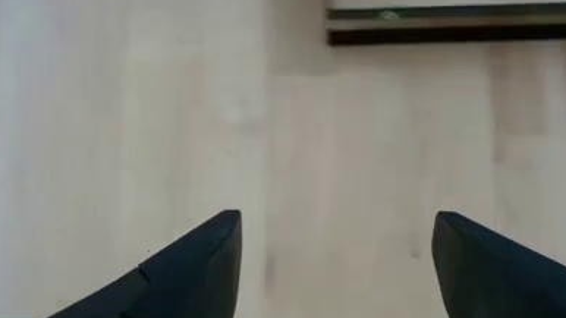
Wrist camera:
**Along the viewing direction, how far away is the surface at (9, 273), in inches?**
around 11.7 inches

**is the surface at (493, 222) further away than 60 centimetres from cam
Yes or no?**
no

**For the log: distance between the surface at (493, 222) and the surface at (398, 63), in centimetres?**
around 11.4 centimetres

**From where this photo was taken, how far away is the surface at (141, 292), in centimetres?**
around 6.8 centimetres

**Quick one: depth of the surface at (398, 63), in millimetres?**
around 302 millimetres

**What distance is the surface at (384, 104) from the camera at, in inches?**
around 11.7 inches

